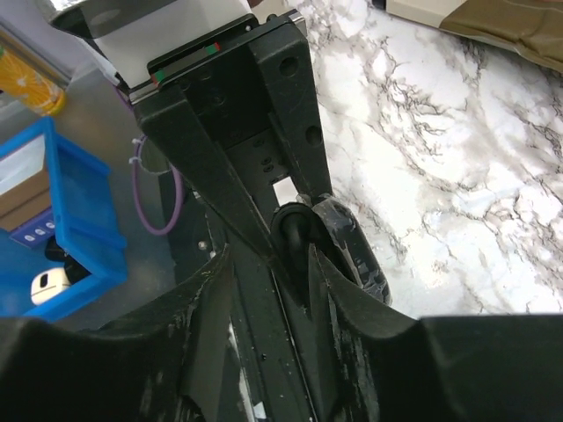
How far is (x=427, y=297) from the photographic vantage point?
13.81 inches

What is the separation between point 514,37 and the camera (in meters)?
0.364

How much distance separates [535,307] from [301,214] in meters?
0.292

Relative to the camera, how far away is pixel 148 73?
0.141 meters

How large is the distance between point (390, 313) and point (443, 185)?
34.6 centimetres

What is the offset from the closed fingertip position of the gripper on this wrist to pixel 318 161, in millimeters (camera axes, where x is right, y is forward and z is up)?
(22, 10, 43)

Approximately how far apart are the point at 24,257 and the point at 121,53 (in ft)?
1.596

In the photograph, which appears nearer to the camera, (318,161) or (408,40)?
(318,161)

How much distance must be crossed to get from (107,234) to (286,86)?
40.1cm

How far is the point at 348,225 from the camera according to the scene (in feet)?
0.470

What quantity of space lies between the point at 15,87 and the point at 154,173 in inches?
12.12

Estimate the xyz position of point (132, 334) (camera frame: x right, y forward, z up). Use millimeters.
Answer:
(-27, 62, -22)

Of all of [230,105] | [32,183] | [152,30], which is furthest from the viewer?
[32,183]

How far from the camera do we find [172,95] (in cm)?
13.0

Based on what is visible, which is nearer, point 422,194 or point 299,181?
point 299,181

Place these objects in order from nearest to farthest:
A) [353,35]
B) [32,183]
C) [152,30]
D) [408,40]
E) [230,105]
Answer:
[152,30] → [230,105] → [32,183] → [408,40] → [353,35]

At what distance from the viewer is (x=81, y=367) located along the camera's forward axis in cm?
4.3

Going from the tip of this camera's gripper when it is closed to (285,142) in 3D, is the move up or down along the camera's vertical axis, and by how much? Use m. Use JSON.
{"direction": "up", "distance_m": 0.051}

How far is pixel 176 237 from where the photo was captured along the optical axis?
467 mm

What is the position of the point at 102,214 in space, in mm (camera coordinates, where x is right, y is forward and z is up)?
(-252, 477, -2)

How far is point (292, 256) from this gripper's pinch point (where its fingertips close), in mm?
15

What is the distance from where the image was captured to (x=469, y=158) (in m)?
0.386

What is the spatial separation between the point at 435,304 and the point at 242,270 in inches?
8.61

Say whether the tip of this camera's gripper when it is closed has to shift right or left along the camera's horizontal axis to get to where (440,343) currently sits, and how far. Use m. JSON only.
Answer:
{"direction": "right", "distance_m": 0.021}

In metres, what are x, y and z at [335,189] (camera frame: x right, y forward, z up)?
(0.063, 0.423, 0.029)

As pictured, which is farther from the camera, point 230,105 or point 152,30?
point 230,105

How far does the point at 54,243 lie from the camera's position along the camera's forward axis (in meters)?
0.496
